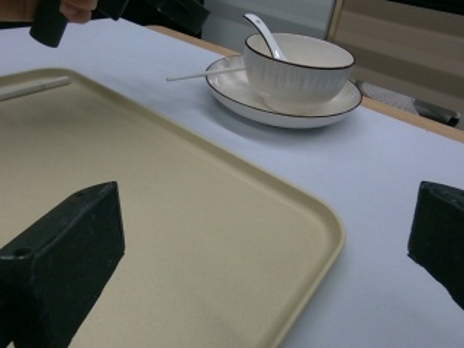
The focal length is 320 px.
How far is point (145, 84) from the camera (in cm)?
38.7
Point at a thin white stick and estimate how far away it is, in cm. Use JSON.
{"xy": [235, 68], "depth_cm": 37.9}
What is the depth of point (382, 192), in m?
0.26
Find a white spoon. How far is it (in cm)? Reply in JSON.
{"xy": [253, 18], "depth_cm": 35.6}
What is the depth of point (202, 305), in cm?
16.5
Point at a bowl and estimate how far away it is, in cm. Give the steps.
Pixel: (297, 83)
Edge pixels: (246, 67), (346, 81)
Size in pixels = √((346 − 246)² + (81 − 67)²) = 101 px
True size ≈ 10.0 cm
Distance from the camera = focal length × true size / size in pixels = 320 × 10.0 / 101 = 31.7 cm
